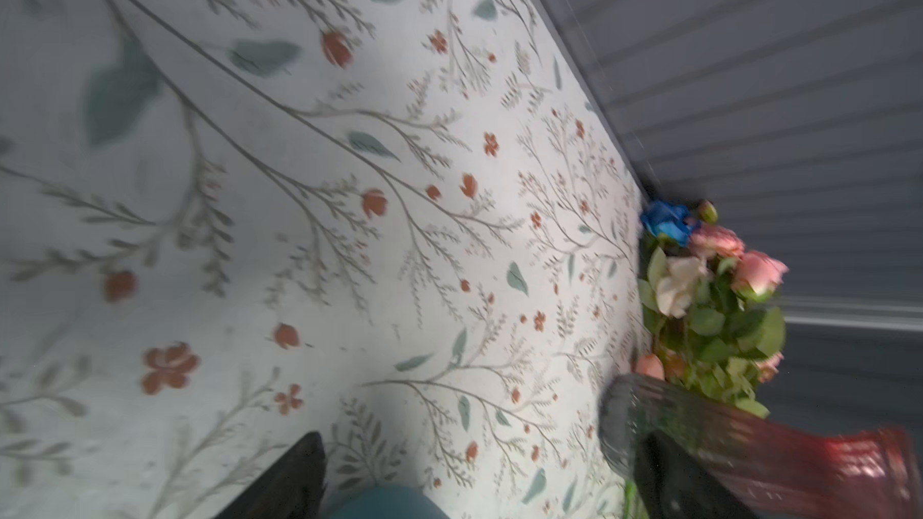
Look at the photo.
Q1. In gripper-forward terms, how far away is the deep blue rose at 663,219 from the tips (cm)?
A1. ~35 centimeters.

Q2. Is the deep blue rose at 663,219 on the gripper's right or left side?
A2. Right.

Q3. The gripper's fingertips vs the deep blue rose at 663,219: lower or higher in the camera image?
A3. Lower.

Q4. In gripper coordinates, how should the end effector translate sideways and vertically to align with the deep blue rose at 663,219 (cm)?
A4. Right: 24 centimeters, then down: 7 centimeters.

